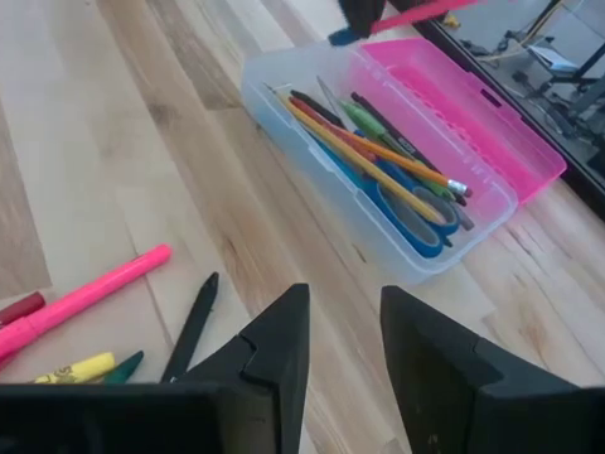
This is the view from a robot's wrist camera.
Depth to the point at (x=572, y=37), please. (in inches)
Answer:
116.0 in
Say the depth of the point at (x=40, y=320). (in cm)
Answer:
18.6 cm
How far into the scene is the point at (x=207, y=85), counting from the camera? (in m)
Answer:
0.338 m
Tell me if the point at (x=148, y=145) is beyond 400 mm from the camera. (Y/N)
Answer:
N
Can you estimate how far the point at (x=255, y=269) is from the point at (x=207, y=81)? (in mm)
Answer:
180 mm
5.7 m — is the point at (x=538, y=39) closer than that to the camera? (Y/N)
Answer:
Y
